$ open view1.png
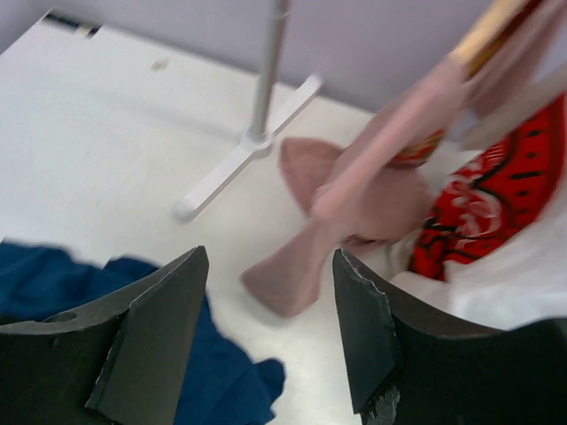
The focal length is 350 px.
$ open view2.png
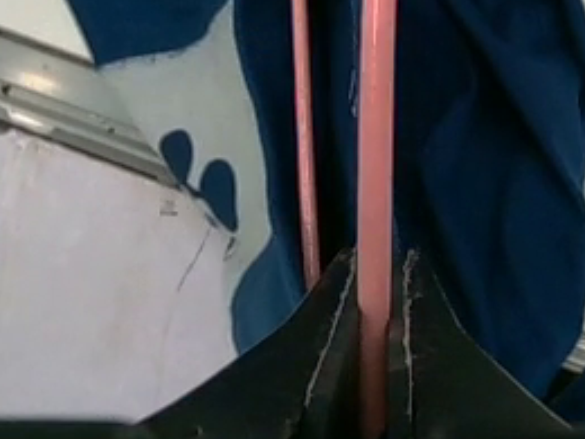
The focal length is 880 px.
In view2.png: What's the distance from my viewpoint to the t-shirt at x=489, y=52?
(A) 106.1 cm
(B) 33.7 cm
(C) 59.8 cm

(B) 33.7 cm

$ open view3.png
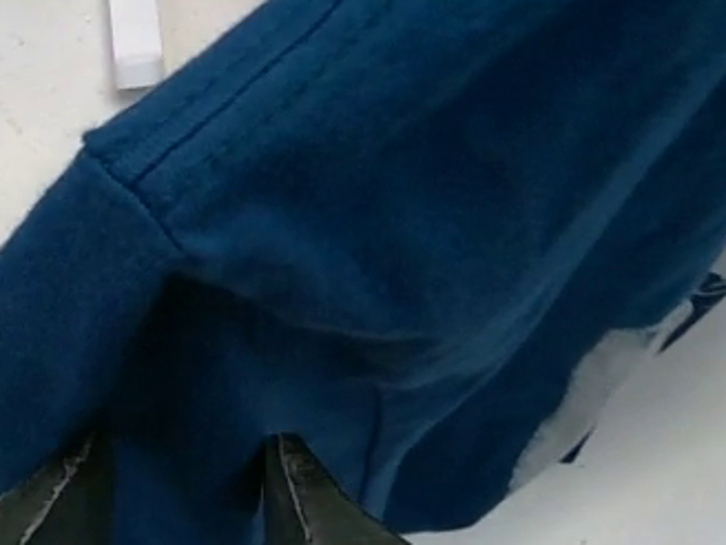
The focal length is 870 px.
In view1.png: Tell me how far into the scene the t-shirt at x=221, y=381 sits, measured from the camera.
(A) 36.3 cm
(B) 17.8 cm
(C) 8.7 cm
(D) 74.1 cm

(A) 36.3 cm

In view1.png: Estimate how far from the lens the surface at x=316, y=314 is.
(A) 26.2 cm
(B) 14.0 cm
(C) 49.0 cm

(C) 49.0 cm

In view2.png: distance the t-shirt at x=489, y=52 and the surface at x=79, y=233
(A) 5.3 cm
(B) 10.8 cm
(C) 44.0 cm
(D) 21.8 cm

(D) 21.8 cm

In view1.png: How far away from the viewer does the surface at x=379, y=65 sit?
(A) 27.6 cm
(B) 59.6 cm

(B) 59.6 cm

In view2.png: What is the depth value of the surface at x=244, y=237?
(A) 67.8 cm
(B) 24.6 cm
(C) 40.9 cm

(C) 40.9 cm

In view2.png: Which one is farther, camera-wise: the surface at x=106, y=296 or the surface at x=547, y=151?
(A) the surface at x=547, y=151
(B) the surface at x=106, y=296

(B) the surface at x=106, y=296

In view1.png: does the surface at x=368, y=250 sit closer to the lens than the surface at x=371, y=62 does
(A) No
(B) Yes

(B) Yes

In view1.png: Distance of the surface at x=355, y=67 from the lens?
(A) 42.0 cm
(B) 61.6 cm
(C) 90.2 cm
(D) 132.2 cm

(B) 61.6 cm

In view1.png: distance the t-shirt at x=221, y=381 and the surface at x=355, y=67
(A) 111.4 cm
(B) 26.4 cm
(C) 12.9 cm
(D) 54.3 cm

(D) 54.3 cm

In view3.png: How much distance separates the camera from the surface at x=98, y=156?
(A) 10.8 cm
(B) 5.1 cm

(A) 10.8 cm

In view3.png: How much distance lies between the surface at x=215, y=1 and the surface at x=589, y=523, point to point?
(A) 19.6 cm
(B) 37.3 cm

(B) 37.3 cm

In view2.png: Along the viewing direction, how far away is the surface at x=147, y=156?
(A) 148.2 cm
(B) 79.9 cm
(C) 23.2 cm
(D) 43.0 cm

(D) 43.0 cm

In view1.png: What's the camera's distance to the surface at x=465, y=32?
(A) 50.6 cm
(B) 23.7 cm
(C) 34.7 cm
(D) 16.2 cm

(A) 50.6 cm

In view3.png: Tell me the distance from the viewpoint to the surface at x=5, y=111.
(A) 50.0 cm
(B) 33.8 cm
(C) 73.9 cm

(A) 50.0 cm

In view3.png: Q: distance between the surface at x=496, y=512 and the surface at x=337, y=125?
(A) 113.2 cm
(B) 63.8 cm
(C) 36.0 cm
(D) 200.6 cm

(C) 36.0 cm

